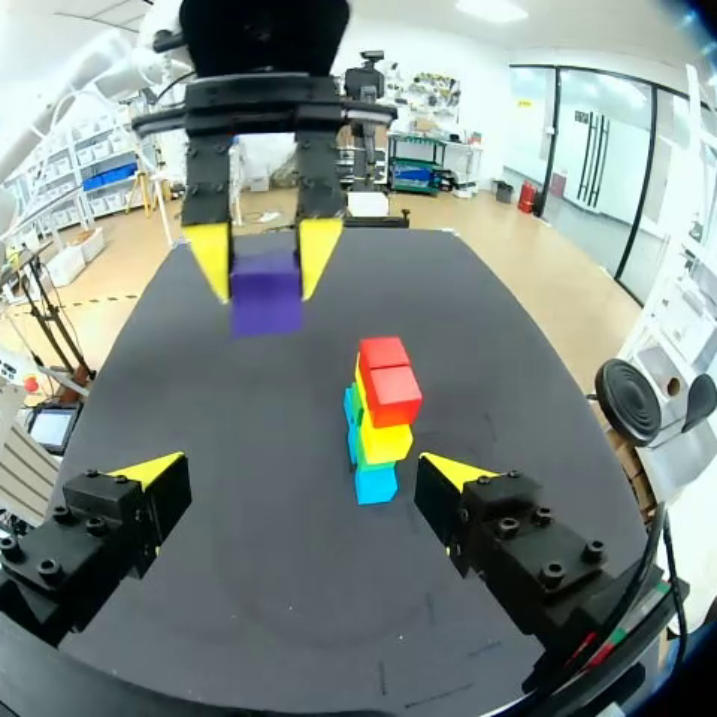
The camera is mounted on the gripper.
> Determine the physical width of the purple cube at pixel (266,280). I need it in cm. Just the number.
3.1
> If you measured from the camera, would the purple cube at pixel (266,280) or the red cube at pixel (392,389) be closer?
purple cube
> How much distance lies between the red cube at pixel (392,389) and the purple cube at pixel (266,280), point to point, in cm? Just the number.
11.4
